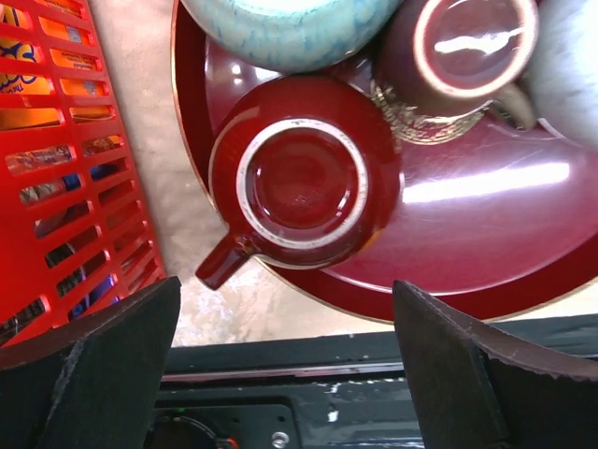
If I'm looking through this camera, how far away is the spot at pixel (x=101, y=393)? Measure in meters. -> 0.089
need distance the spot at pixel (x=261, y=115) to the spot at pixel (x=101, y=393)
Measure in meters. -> 0.115
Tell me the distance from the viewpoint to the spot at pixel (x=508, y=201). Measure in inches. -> 9.0
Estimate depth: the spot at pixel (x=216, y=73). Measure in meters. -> 0.229
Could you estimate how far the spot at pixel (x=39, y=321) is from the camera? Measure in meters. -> 0.155
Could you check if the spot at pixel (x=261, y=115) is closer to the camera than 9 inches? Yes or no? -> Yes
